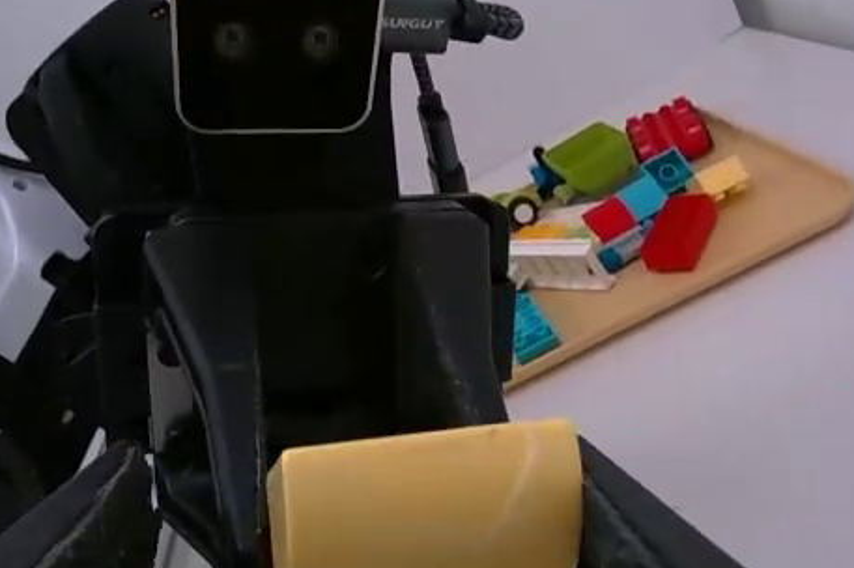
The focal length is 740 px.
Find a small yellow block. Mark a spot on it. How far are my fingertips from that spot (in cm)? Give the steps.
Where the fingertips would meet: at (349, 477), depth ≈ 9.5 cm
Small yellow block: at (725, 176), depth ≈ 53.2 cm
Ahead = object depth - fingertip depth = 53.2 - 9.5 = 43.7 cm
Right of the fingertips ≈ 27.8 cm
Down from the fingertips ≈ -5.8 cm
Straight-line distance = sqrt(ahead^2 + right^2 + down^2) = sqrt(43.7^2 + 27.8^2 + (-5.8)^2) = 52.1 cm
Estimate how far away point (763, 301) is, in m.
0.448
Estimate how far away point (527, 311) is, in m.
0.533
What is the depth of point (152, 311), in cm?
14.8
